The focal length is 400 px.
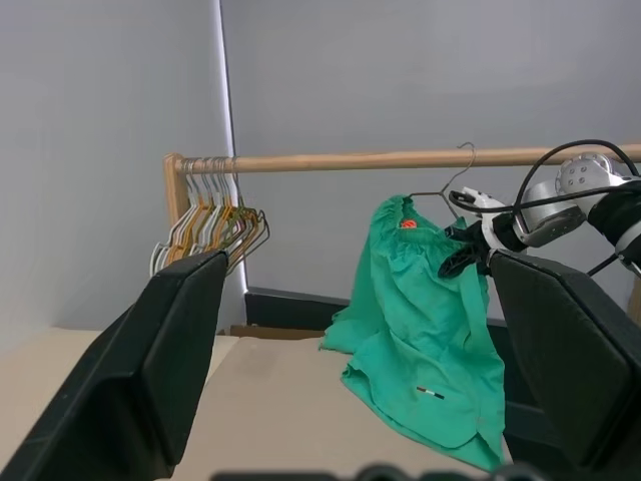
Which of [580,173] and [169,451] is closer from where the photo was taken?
[169,451]

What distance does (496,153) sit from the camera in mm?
573

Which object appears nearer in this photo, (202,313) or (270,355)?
(202,313)

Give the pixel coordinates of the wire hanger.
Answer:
(474, 153)

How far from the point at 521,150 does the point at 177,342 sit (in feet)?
1.987

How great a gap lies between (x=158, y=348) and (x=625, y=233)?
1.402ft

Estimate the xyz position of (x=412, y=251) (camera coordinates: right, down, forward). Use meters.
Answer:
(0.143, 0.017, 0.602)

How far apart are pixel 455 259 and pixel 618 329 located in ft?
1.598

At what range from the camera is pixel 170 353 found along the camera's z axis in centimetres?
6.9

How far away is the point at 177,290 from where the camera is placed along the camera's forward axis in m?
0.076

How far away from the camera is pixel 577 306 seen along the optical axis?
0.071m

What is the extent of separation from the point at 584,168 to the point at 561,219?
0.058m

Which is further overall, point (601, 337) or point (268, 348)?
point (268, 348)

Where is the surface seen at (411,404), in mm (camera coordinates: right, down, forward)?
(115, 205, 486)

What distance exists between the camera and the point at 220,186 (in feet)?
2.221

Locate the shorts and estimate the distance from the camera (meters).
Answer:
(421, 320), 0.551 meters

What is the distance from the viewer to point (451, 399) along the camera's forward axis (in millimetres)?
470

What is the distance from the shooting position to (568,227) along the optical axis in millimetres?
432

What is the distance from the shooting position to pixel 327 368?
0.611m
